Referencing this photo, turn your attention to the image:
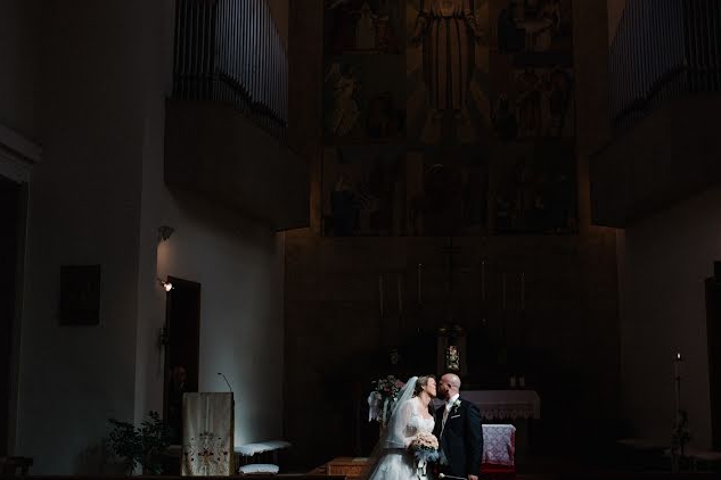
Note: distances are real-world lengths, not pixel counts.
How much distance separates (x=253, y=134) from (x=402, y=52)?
462 cm

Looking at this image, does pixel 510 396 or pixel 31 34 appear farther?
pixel 510 396

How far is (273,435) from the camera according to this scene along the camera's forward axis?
46.3 ft

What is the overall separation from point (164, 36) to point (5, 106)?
195 cm

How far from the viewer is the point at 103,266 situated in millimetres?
10039

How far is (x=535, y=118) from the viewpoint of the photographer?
14968mm

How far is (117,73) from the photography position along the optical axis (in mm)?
10370

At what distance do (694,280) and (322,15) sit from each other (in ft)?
25.0

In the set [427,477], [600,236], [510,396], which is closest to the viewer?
[427,477]

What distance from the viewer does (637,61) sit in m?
12.0

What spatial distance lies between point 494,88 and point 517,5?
148 centimetres

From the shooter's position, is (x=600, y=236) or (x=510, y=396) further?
(x=600, y=236)

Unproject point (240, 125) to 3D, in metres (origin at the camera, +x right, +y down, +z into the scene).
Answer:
(-1.42, -1.37, 11.17)

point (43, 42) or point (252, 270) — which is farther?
point (252, 270)

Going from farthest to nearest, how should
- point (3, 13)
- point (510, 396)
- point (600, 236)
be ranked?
point (600, 236) > point (510, 396) > point (3, 13)

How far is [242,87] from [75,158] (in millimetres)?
2459

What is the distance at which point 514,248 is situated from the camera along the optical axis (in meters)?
14.7

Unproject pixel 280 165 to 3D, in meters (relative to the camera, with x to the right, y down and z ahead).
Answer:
(-1.08, -1.02, 12.72)

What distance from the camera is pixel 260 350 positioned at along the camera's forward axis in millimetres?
13773

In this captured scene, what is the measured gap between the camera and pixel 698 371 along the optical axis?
11075 millimetres

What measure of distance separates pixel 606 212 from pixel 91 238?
23.1ft

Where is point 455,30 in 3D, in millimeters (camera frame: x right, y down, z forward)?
(1567, -3480, 15300)

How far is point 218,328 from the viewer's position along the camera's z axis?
12268 millimetres
